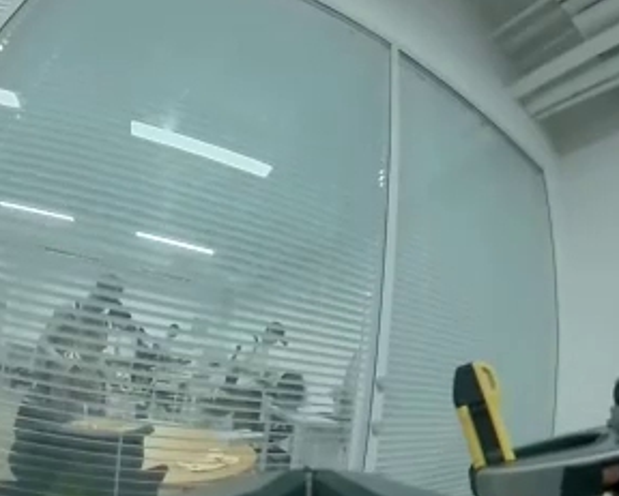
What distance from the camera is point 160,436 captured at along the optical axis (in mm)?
490

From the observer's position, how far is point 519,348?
1.03 metres

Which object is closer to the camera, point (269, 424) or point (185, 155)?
point (269, 424)

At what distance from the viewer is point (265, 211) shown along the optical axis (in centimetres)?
71.5

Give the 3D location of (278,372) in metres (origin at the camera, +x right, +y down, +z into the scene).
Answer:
(-0.064, 0.253, 0.623)

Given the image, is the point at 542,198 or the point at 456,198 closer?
the point at 456,198

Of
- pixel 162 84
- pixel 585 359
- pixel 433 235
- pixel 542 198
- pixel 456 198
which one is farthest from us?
pixel 542 198

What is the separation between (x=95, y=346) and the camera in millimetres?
490

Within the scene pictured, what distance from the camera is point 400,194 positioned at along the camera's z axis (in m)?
0.92

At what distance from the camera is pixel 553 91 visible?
1563 millimetres

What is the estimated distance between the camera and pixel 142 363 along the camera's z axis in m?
0.52

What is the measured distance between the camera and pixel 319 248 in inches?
29.52

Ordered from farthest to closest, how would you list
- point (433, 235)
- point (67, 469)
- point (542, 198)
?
point (542, 198) > point (433, 235) > point (67, 469)

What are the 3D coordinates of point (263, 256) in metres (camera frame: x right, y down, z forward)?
(-0.097, 0.017, 0.681)

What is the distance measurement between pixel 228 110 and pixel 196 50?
0.653ft

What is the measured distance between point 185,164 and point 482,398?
667 mm

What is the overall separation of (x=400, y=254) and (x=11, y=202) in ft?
2.88

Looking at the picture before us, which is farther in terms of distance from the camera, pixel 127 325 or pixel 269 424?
pixel 269 424

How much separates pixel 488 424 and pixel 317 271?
1.866 ft

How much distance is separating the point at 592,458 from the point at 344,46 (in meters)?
1.19

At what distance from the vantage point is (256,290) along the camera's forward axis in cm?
65.3

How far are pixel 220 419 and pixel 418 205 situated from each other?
775 mm

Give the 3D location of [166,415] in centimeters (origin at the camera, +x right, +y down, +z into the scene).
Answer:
(-26.4, 29.8, 50.7)
